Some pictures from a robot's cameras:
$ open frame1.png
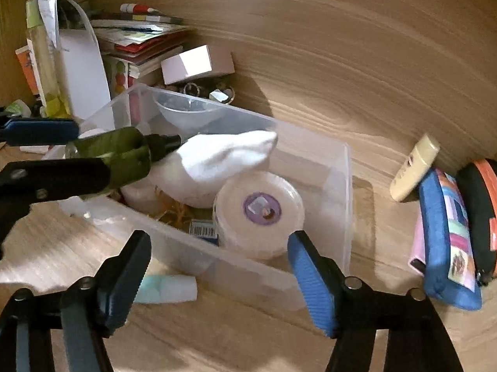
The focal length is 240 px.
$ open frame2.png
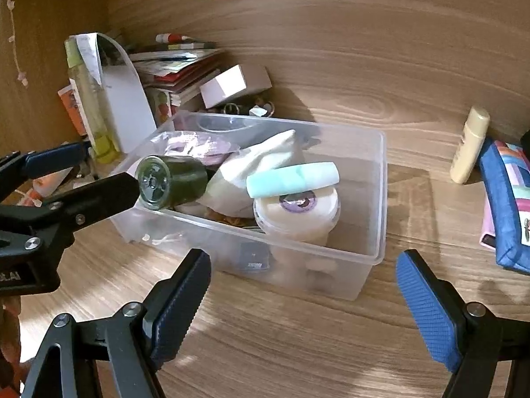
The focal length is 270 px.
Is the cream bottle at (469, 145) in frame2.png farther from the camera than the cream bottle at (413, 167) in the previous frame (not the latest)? yep
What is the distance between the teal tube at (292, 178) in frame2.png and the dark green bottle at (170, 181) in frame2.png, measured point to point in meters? 0.089 m
